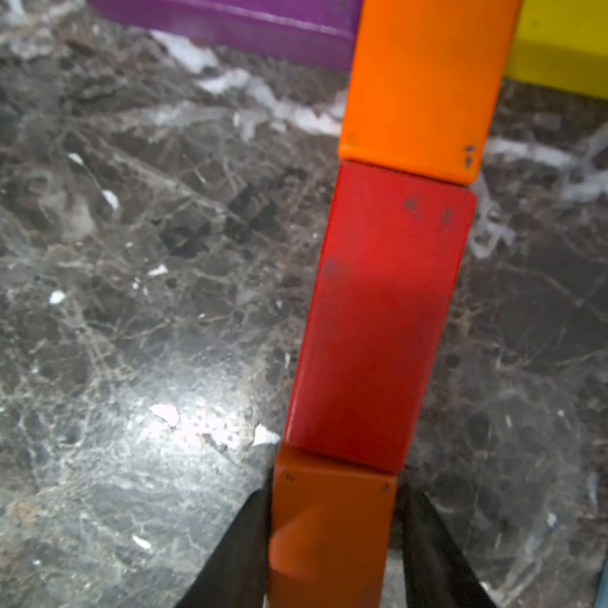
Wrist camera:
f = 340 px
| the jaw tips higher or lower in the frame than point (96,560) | higher |
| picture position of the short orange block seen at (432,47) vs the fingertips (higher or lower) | higher |
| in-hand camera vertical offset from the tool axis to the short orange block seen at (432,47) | up by 10 cm |
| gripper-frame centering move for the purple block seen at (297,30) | left by 1 cm; up by 10 cm |
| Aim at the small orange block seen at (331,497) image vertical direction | up |
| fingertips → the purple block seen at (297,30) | 11 cm |
